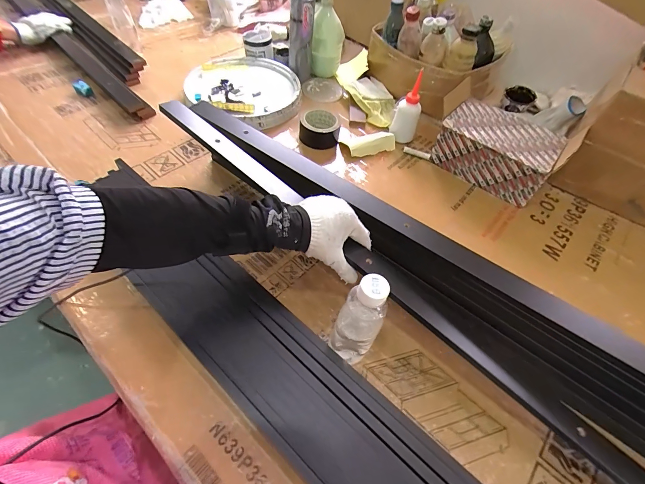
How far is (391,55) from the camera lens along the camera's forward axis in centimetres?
80.5

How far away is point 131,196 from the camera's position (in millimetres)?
330

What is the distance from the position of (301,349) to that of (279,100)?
1.997ft

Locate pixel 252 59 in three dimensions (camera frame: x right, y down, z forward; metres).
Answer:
(-0.190, -0.495, 0.866)

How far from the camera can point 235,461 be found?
389 mm

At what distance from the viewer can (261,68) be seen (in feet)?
2.842

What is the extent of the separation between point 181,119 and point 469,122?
1.839 feet

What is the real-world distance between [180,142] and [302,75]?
39.3 centimetres

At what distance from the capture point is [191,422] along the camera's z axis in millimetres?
408

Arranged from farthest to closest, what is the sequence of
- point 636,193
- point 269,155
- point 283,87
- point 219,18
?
point 219,18, point 283,87, point 636,193, point 269,155

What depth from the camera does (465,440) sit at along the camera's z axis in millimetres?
427

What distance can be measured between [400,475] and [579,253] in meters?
0.544

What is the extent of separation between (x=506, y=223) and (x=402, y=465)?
1.674 ft

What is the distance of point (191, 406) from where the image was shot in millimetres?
418

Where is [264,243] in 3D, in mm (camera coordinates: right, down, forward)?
(-75, 2, 416)

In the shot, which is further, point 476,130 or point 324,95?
point 324,95

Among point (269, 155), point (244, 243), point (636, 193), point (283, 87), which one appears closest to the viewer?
point (244, 243)

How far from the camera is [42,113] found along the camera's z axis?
0.718 metres

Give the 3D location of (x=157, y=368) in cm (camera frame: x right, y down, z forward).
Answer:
(-22.6, 17.4, 43.7)

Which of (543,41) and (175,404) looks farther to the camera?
(543,41)

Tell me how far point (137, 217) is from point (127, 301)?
9.24 inches

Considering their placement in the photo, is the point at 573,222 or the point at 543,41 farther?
the point at 543,41

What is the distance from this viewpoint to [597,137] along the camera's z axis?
60.5 centimetres
